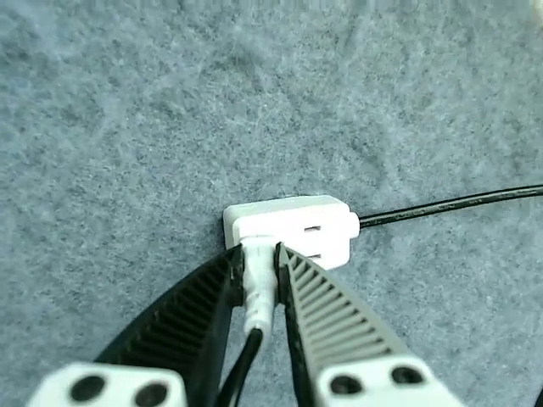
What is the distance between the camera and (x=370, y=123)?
0.550 feet

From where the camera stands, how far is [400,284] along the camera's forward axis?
19.7 centimetres

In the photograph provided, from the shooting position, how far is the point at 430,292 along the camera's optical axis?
20.5cm

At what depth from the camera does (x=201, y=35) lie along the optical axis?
0.138 m

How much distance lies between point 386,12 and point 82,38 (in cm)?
11.6

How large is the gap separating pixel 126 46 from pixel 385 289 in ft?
0.520

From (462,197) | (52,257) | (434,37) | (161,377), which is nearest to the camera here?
(161,377)

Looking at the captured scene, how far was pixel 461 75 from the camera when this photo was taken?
176 millimetres

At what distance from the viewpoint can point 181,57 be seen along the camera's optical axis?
13.8 centimetres

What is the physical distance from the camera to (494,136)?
190 mm

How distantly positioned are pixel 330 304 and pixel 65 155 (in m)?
0.104

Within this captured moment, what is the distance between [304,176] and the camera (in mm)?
165

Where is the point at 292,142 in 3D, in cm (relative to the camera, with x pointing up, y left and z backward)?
(2.5, -0.8, -15.9)

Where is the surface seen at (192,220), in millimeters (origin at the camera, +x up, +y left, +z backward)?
(-7, 32, -155)

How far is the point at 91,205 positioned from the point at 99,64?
5.0 centimetres

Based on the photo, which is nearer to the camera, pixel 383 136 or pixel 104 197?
pixel 104 197

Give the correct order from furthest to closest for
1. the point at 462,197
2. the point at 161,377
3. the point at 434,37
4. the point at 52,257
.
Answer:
the point at 462,197
the point at 434,37
the point at 52,257
the point at 161,377

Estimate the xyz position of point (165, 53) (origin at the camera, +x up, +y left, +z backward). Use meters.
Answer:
(0.053, 0.038, -0.136)

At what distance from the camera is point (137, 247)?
15.2cm

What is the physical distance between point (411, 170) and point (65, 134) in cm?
14.5

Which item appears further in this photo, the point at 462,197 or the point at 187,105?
the point at 462,197

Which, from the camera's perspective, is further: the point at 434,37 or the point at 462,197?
the point at 462,197

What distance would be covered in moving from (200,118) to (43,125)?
53 mm
